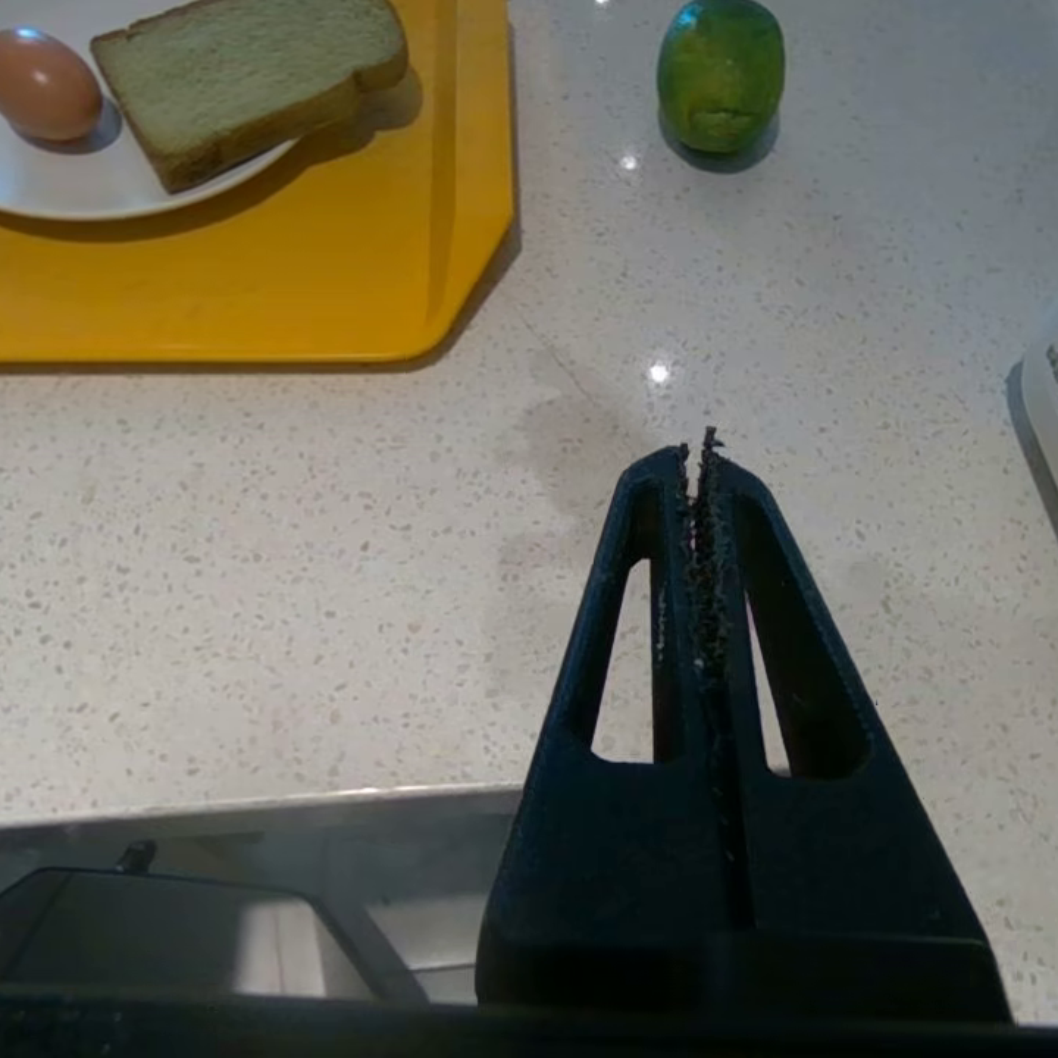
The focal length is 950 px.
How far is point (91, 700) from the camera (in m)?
0.32
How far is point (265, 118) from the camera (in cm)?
41.4
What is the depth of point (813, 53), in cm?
53.0
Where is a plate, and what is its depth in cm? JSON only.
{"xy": [81, 181], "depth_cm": 42.1}
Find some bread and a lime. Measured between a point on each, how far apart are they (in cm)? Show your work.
Bread: at (231, 71), depth ~ 42.8 cm
Lime: at (720, 49), depth ~ 43.6 cm
Gap in the image plane ~ 22.4 cm
Depth gap = 43.6 - 42.8 = 0.8 cm
Distance = sqrt(gap in the image plane**2 + depth gap**2) = sqrt(22.4**2 + 0.8**2) = 22.4 cm
